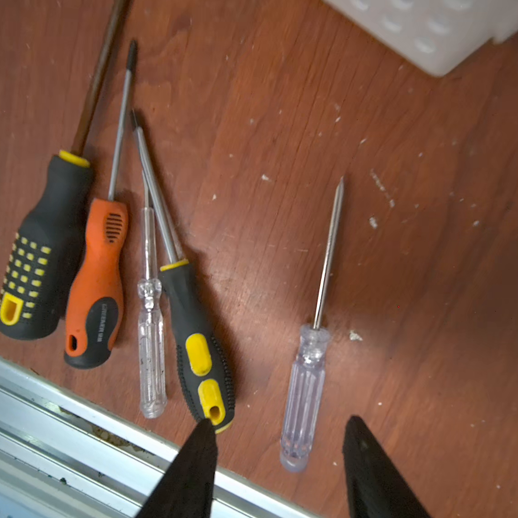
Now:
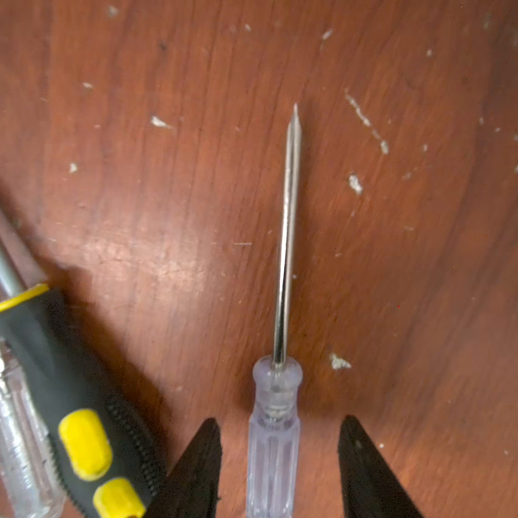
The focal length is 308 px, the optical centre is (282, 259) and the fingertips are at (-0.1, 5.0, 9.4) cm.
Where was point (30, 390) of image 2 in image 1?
[172, 318]
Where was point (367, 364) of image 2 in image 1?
[373, 339]
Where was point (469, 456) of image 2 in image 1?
[444, 423]
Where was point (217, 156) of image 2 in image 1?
[294, 199]
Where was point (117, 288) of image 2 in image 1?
[224, 268]
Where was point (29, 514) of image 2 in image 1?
[147, 403]
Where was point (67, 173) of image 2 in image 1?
[210, 200]
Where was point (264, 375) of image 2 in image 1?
[306, 332]
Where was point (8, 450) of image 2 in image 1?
[146, 357]
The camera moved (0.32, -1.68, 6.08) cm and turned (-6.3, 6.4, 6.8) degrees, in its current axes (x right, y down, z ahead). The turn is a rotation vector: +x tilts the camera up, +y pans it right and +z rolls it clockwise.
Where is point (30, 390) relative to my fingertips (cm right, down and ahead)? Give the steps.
Same point in image 1: (172, 318)
Lens distortion: small
Without the rotation = (172, 318) rotated by (6.3, -6.4, -6.8) degrees = (140, 300)
Disparity in x = 140 − 30 = 110 px
Pixels from centre = 140 − 282 = -142 px
Depth = (focal length × move right − pixels from centre × move ahead) / disparity = (308 × 0.32 − (-142) × 6.08) / 110 = (98.56 − (-863.36)) / 110 = 961.92 / 110 = 8.7 cm
Right of the camera ≈ -7.2 cm
Down from the camera ≈ 3.5 cm
From the fingertips = (right, down, depth) − fingertips = (-7.2, 3.5, 8.7) − (-0.1, 5.0, 9.4) = (-7.1, -1.5, -0.7) cm
Between the fingers? no
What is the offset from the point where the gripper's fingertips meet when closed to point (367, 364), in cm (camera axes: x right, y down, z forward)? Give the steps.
Same point in image 1: (373, 339)
Lens distortion: small
Without the rotation = (373, 339) rotated by (6.3, -6.4, -6.8) degrees = (342, 293)
Disparity in y = 293 − 364 = -71 px
Pixels from centre = 293 − 259 = 34 px
Depth = (focal length × move down − pixels from centre × move ahead) / disparity = (308 × (-1.68) − 34 × 6.08) / (-71) = (-517.44 − 206.72) / (-71) = -724.16 / (-71) = 10.2 cm
Right of the camera ≈ 2.8 cm
Down from the camera ≈ 3.3 cm
From the fingertips = (right, down, depth) − fingertips = (2.8, 3.3, 10.2) − (-0.1, 5.0, 9.4) = (2.9, -1.7, 0.8) cm
Between the fingers? maybe
